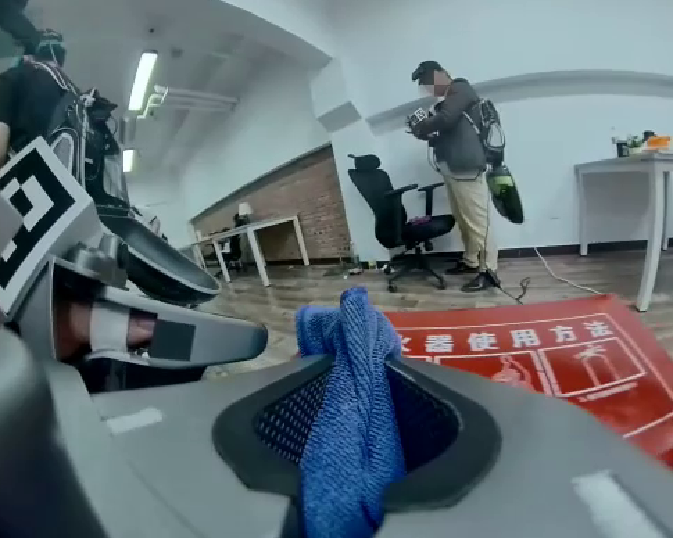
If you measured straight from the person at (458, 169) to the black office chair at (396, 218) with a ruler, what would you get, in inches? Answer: Just about 19.3 inches.
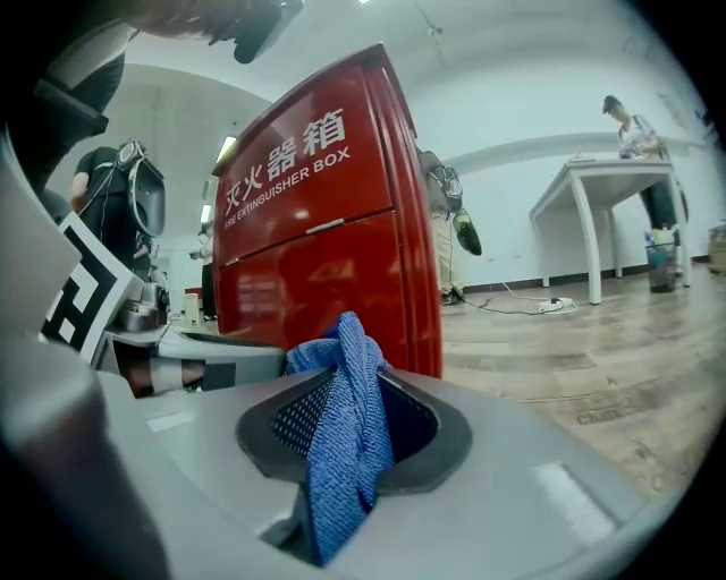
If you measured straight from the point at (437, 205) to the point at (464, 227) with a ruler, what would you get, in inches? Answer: Just about 10.7 inches.
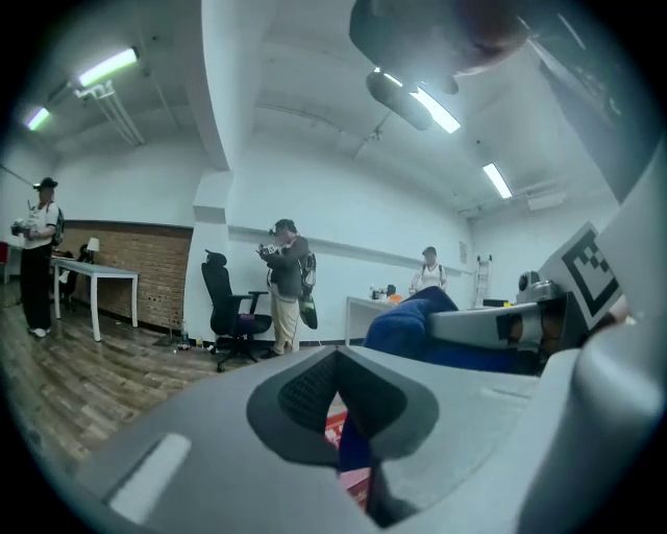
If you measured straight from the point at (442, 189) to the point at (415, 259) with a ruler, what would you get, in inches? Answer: Just about 68.7 inches.
